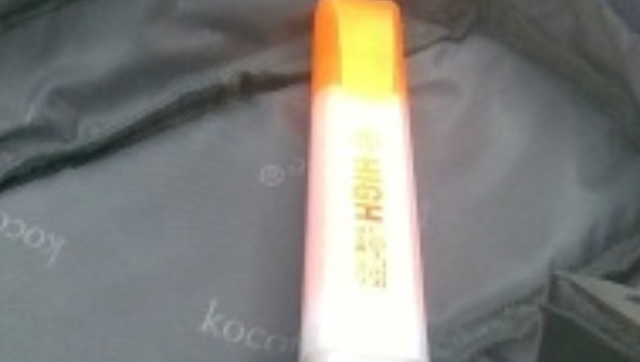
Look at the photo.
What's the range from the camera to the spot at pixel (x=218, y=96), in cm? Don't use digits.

twenty-one centimetres

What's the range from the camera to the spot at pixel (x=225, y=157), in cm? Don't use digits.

twenty centimetres

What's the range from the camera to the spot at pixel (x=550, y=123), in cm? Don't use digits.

twenty-one centimetres

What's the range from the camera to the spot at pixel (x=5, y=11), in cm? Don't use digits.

nineteen centimetres

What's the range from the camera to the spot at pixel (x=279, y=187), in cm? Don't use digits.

nineteen centimetres

